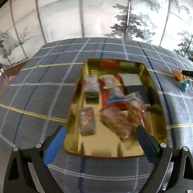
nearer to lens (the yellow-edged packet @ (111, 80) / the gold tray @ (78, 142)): the gold tray
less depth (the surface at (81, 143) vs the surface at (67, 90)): the surface at (81, 143)
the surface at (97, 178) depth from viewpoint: 12 centimeters
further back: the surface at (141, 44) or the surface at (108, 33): the surface at (108, 33)
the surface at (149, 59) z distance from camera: 35 centimeters
